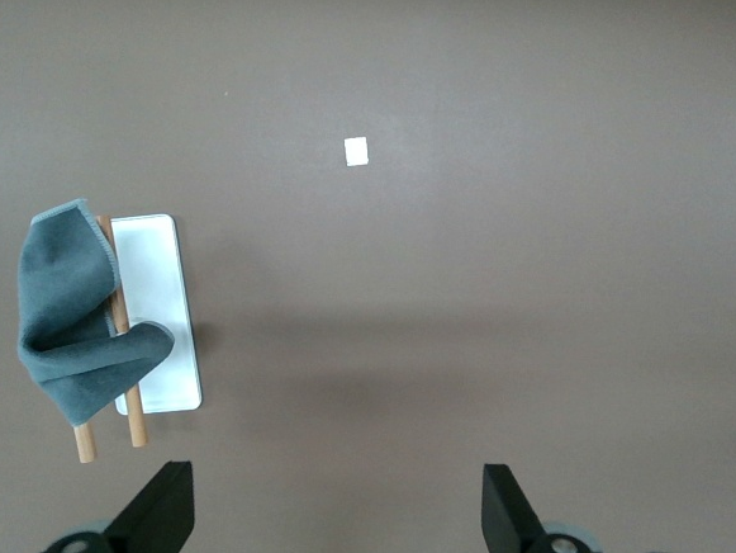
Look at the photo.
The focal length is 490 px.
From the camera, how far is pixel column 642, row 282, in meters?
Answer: 0.569 meters
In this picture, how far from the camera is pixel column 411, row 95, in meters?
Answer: 0.552 meters
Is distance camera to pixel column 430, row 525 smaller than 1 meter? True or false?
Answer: true
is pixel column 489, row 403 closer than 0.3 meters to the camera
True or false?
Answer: false
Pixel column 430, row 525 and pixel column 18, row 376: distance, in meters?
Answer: 0.553 meters
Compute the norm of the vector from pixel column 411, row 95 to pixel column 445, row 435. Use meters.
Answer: 0.404 meters
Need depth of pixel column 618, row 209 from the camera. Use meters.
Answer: 0.559 meters
